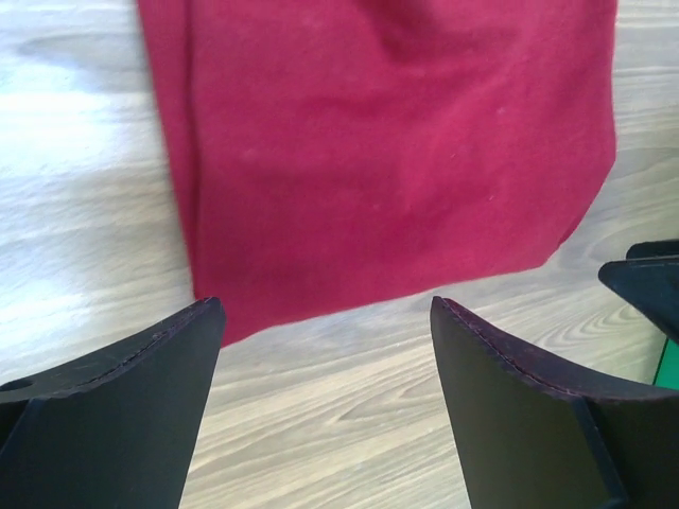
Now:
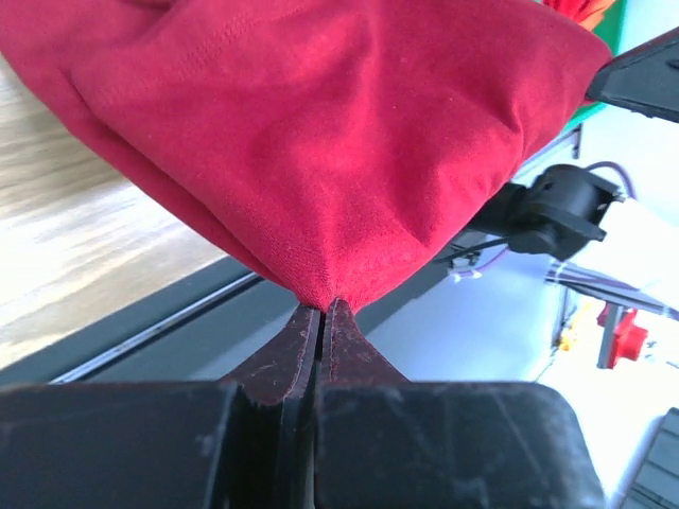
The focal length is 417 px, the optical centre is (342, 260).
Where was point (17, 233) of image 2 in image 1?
out of view
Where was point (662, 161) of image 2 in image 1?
out of view
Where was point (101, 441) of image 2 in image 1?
on the gripper
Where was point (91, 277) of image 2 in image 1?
out of view
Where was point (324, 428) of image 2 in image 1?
on the gripper
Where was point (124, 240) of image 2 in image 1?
out of view
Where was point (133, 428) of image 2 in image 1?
on the gripper
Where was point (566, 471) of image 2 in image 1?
on the gripper
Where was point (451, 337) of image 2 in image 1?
out of view
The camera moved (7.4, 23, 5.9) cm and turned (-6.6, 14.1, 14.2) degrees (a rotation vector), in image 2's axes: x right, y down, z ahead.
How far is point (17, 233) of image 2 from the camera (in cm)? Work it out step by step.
In image 1: out of view, so can't triangulate
Depth by eye: about 21.4 cm
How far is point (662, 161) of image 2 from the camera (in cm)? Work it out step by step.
In image 1: out of view, so can't triangulate
Depth by eye: about 59.2 cm
